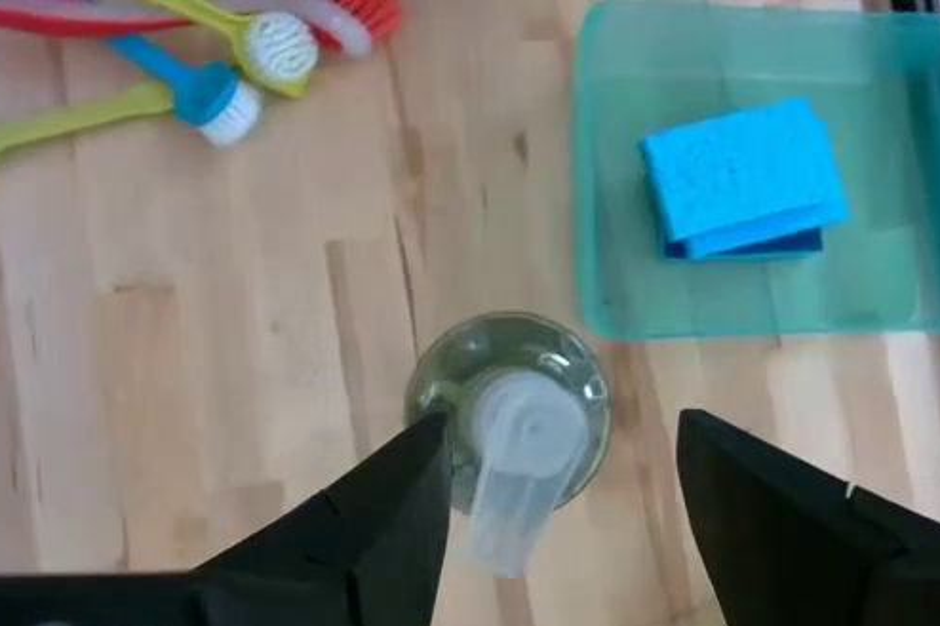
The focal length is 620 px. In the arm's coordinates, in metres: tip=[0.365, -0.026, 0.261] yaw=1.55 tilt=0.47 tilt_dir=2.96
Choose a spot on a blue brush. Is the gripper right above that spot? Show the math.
Blue brush: at (215, 101)
Where the gripper would land: (501, 417)
Error right in the image ≈ -0.161 m
Error up in the image ≈ 0.171 m
Image right, in the arm's axes = (cos(yaw), sin(yaw)) = (cos(1.55), sin(1.55)) = (0.021, 1.000)
Image up, in the arm's axes = (-sin(yaw), cos(yaw)) = (-1.000, 0.021)
Move = error right × image right + error up × image up = -0.161 × (0.021, 1.000) + 0.171 × (-1.000, 0.021) = (-0.174, -0.157) m
Target = tip + move = (0.365, -0.026) + (-0.174, -0.157) = (0.191, -0.183) m
Length of the move = √((-0.174)² + (-0.157)²) = 0.234 m
Lined up (within 0.02 m)? 0.234 ≥ 0.02, so no
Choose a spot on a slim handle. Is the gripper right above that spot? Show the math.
Slim handle: at (145, 101)
Where the gripper would land: (501, 417)
Error right in the image ≈ -0.209 m
Error up in the image ≈ 0.181 m
Image right, in the arm's axes = (cos(yaw), sin(yaw)) = (cos(1.55), sin(1.55)) = (0.021, 1.000)
Image up, in the arm's axes = (-sin(yaw), cos(yaw)) = (-1.000, 0.021)
Move = error right × image right + error up × image up = -0.209 × (0.021, 1.000) + 0.181 × (-1.000, 0.021) = (-0.185, -0.205) m
Target = tip + move = (0.365, -0.026) + (-0.185, -0.205) = (0.180, -0.231) m
Length of the move = √((-0.185)² + (-0.205)²) = 0.276 m
Lined up (within 0.02 m)? 0.276 ≥ 0.02, so no
